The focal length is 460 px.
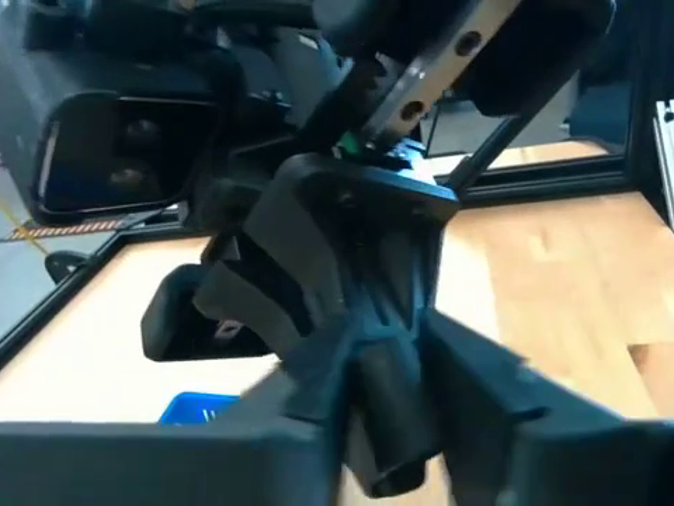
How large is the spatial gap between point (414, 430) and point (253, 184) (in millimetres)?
89

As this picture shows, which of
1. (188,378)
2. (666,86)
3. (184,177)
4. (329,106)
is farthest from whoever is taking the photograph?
(666,86)

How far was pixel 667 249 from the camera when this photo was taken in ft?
1.499

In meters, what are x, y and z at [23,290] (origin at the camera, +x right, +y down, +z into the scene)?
(-1.769, 0.210, 2.569)

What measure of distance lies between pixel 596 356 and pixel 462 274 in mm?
162

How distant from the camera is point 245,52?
147 millimetres

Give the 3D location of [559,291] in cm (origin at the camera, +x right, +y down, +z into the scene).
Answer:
(21.8, 3.8, 43.9)

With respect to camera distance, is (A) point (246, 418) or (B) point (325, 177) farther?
(B) point (325, 177)

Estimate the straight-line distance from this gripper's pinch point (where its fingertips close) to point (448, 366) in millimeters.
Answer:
26

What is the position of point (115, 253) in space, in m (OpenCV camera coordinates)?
(-0.348, 0.001, 0.718)

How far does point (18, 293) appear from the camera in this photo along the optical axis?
100.80 inches

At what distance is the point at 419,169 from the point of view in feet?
0.455

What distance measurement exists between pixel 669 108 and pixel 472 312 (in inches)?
12.59

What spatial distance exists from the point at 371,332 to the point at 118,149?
0.084 m

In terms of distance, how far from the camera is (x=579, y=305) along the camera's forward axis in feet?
1.365

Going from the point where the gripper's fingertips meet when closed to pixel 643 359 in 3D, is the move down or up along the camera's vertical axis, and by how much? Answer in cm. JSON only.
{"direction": "down", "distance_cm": 6.4}

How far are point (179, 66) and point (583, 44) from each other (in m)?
0.107

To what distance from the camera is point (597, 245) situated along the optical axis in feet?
1.598

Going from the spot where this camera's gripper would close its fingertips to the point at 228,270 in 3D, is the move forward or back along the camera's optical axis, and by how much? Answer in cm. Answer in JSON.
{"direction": "forward", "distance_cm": 3.1}

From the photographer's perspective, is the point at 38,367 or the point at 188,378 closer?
the point at 188,378

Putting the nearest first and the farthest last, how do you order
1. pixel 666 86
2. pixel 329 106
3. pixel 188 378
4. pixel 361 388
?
pixel 361 388 < pixel 329 106 < pixel 188 378 < pixel 666 86

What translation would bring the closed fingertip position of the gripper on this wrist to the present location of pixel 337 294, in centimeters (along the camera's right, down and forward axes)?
(-1.2, -1.0, 0.6)

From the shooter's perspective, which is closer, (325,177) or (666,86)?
(325,177)

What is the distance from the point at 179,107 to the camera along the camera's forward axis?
12.5cm

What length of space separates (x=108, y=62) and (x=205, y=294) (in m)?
0.071

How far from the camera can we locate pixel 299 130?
0.441 ft

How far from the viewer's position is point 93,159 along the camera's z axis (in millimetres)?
122
